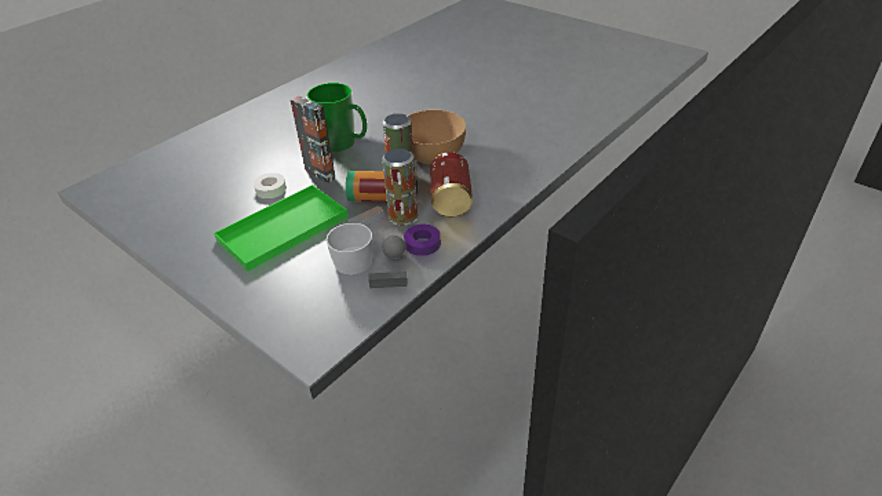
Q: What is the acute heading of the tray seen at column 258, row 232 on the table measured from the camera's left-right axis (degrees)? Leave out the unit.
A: 42
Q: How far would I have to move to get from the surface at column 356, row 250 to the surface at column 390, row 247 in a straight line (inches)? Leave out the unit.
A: 2.5
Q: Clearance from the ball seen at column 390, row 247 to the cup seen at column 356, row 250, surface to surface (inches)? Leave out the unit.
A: 0.6
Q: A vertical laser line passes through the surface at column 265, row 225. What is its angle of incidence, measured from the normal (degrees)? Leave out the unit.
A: 1
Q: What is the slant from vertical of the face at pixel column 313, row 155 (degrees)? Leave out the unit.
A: 0
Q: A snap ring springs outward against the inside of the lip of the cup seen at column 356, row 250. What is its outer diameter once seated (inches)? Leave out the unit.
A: 2.8
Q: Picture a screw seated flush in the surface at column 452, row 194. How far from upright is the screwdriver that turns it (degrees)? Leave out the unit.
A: 90
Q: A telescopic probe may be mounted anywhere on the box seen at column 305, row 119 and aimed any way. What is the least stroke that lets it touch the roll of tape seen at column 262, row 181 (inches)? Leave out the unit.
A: 2.1
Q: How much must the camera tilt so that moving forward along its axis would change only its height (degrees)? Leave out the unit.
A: 49
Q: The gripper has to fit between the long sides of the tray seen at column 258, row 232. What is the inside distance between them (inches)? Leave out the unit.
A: 4.3
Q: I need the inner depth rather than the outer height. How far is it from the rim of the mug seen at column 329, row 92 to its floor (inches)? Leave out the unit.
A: 4.5
